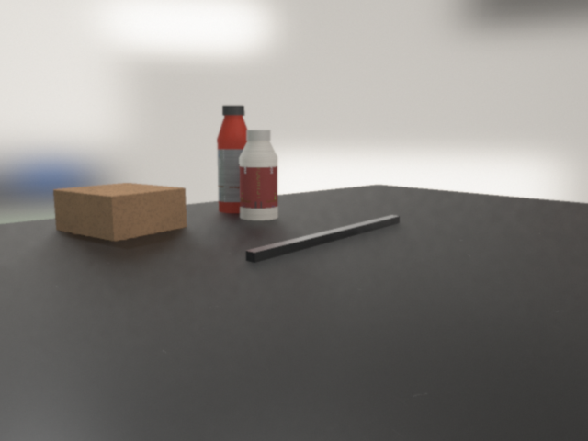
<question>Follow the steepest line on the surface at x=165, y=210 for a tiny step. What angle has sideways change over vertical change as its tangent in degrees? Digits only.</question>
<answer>0</answer>
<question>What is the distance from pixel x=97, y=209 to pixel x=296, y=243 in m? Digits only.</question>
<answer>0.210</answer>
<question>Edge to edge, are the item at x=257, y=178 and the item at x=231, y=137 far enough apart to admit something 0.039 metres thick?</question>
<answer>no</answer>
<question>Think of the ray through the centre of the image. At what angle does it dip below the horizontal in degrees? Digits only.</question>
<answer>10</answer>
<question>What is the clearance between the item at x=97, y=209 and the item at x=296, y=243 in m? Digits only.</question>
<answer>0.158</answer>
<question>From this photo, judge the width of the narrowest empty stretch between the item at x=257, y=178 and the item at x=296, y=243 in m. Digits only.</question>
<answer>0.125</answer>
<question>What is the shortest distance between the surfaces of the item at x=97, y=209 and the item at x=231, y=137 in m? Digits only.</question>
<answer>0.107</answer>
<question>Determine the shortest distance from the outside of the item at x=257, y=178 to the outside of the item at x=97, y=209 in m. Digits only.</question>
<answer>0.083</answer>
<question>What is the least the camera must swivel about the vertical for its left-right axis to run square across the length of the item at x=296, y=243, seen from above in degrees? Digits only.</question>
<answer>40</answer>
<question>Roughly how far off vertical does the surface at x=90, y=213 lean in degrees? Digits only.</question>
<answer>0</answer>
